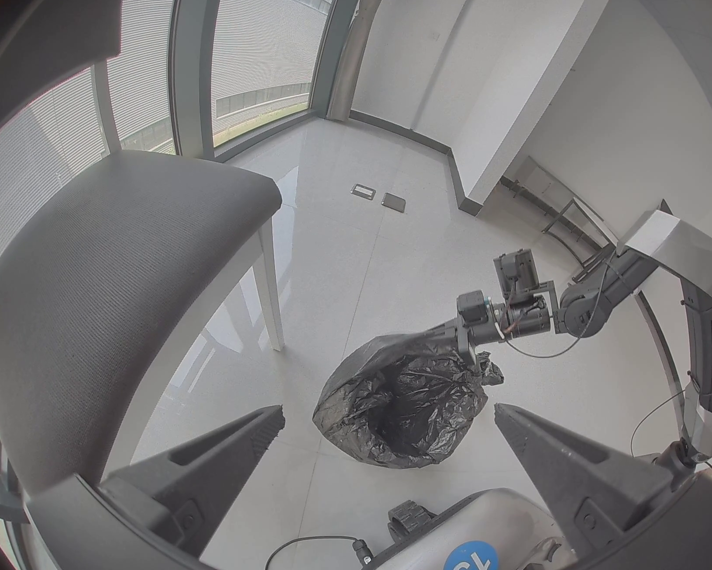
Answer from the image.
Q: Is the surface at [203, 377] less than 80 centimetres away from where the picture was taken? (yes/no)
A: yes
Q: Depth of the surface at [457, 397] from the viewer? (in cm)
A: roughly 34.1 centimetres
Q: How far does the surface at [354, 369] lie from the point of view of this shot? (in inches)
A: roughly 13.3 inches
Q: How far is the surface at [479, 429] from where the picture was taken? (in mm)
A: roughly 529 millimetres
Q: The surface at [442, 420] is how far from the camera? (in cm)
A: roughly 32.3 centimetres
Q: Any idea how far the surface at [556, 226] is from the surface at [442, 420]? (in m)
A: roughly 2.728 metres
